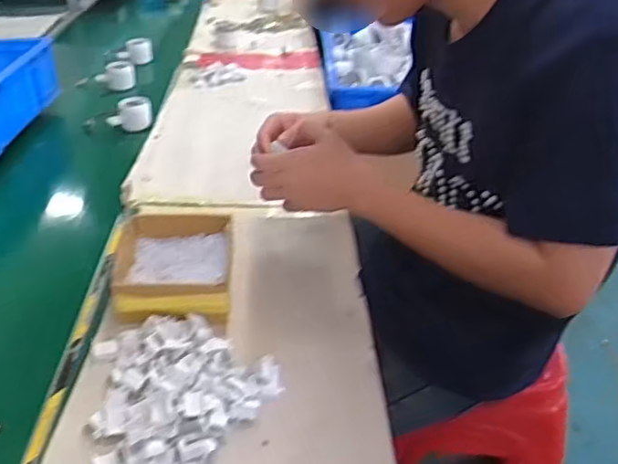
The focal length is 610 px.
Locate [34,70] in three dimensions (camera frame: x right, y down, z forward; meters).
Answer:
(-0.561, -0.329, 1.207)

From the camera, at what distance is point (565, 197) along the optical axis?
2.230 ft

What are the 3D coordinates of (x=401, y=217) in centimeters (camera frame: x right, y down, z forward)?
(10.9, -1.7, 72.9)

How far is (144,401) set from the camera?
1.919 ft

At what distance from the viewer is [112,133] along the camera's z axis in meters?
1.258

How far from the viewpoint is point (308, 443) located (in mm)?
580

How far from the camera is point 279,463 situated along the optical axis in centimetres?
56.1

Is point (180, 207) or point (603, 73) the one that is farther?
point (180, 207)

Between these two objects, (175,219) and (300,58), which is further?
(300,58)

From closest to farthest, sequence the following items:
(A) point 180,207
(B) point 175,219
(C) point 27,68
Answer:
(B) point 175,219 < (A) point 180,207 < (C) point 27,68

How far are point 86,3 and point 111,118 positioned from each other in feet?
4.087

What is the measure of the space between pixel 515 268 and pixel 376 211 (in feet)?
0.565

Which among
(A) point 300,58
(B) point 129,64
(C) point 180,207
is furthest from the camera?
(A) point 300,58

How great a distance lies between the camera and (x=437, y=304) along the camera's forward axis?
842 mm

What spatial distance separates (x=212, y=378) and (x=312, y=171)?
29.1cm

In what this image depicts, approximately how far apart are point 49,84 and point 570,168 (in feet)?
3.471

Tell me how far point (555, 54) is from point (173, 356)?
0.487 m

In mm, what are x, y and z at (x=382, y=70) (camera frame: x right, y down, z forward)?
(182, -399, 1515)

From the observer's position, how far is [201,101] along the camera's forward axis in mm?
1392

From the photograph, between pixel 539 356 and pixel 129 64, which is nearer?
pixel 539 356

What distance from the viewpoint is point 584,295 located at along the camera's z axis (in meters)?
0.690

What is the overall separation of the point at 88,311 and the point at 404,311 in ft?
1.399

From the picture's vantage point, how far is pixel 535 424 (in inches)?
37.12
